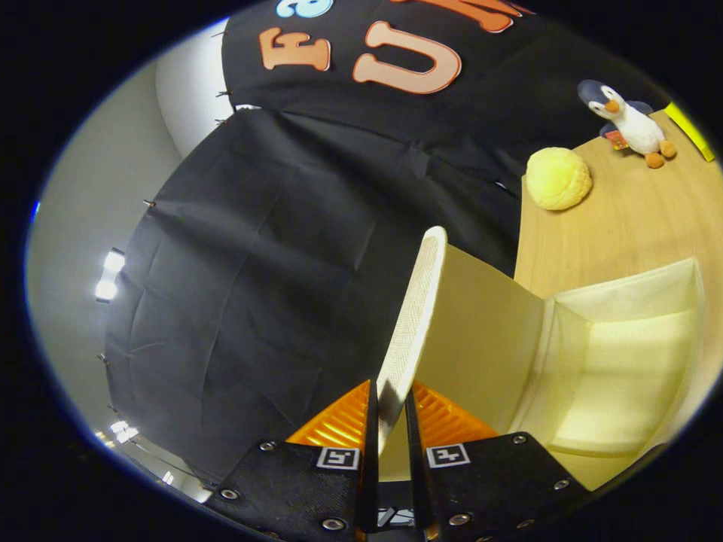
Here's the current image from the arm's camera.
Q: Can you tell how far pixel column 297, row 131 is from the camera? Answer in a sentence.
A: Pixel column 297, row 131 has a depth from the camera of 87.8 centimeters.
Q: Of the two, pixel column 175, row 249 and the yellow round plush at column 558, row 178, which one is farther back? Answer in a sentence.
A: Checking pixel column 175, row 249 against the yellow round plush at column 558, row 178, the farther from the camera turns out to be pixel column 175, row 249.
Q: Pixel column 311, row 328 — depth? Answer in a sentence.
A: The camera sees pixel column 311, row 328 at a depth of 77.4 centimeters.
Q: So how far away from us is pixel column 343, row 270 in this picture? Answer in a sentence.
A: The depth of pixel column 343, row 270 is 83.1 centimeters.
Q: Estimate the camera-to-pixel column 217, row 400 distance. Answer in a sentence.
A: Pixel column 217, row 400 is at a depth of 65.0 centimeters.
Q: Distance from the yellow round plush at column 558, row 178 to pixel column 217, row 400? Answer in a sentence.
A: Taking depth into account, pixel column 217, row 400 and the yellow round plush at column 558, row 178 are 121.4 centimeters apart.
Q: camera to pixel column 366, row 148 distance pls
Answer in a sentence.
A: In this image, the depth of pixel column 366, row 148 is roughly 87.3 centimeters.
